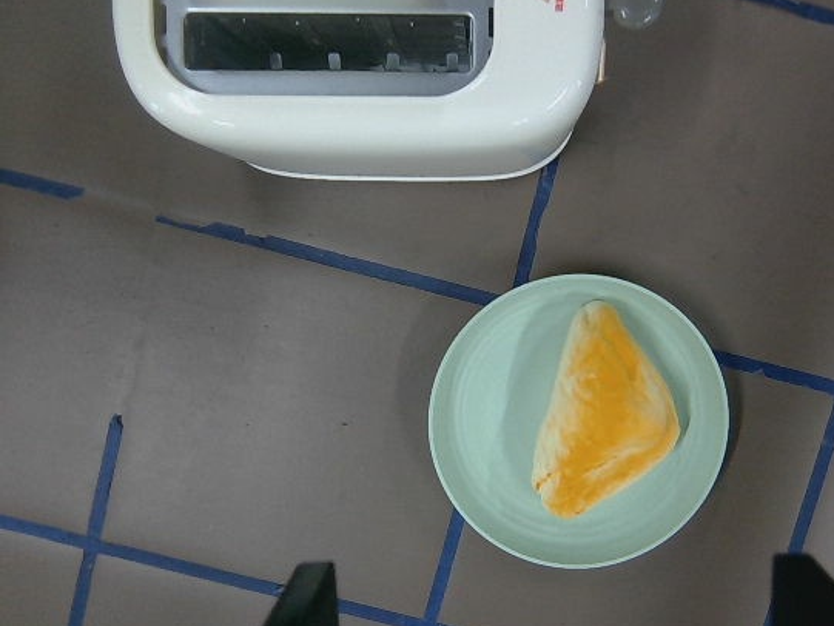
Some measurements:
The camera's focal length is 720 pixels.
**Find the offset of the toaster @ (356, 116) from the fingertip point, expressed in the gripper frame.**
3 inches to the left, then 5 inches up, then 7 inches forward

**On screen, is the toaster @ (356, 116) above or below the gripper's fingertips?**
above

